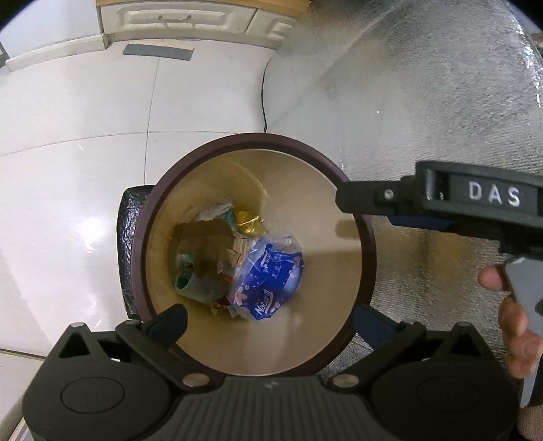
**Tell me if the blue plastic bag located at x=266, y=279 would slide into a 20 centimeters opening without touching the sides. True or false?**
True.

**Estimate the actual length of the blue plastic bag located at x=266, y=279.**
13.9 centimeters.

